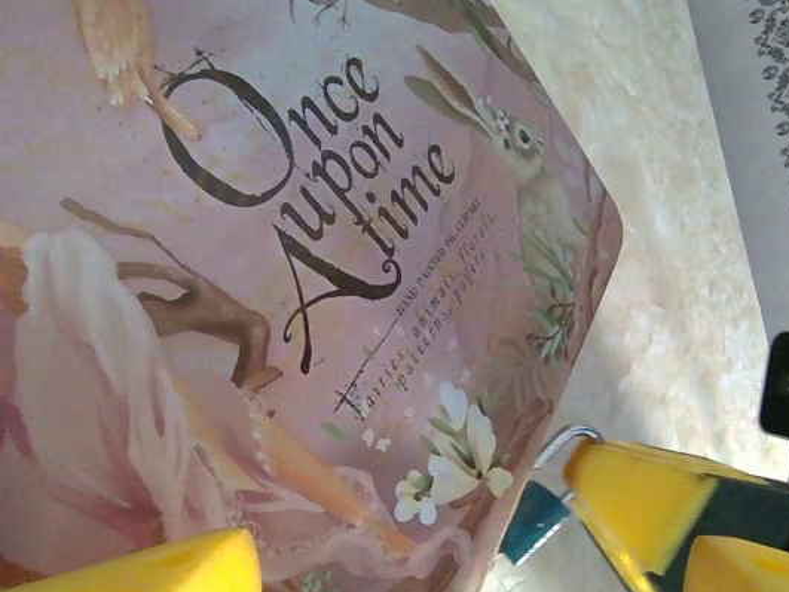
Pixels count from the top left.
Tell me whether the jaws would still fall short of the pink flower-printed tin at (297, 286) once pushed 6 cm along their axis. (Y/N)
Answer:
N
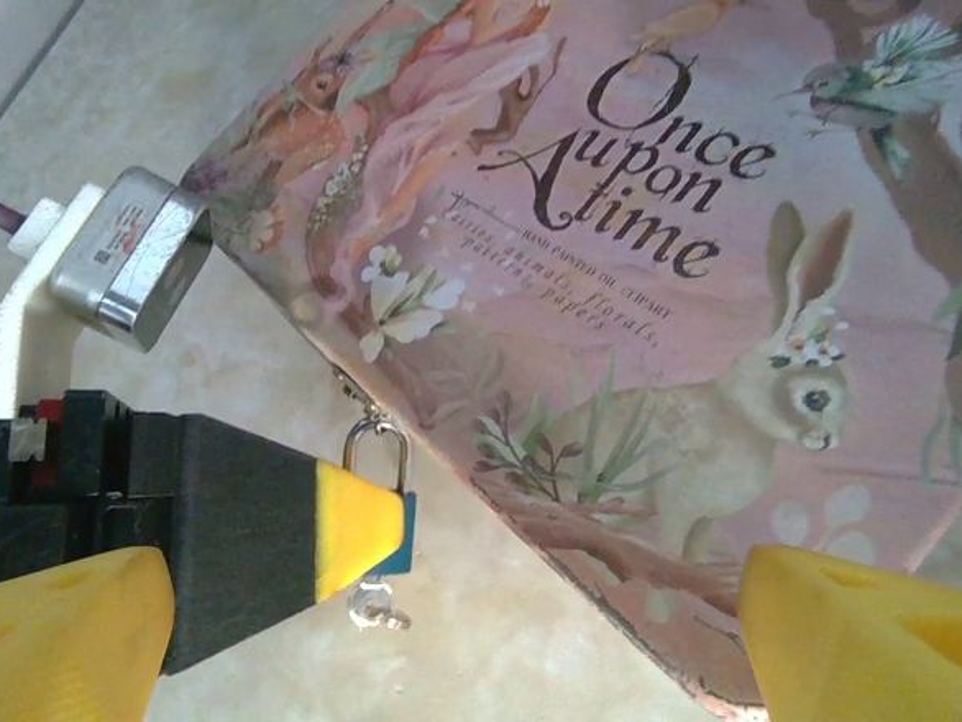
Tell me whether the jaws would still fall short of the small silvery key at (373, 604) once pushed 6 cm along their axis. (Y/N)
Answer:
Y
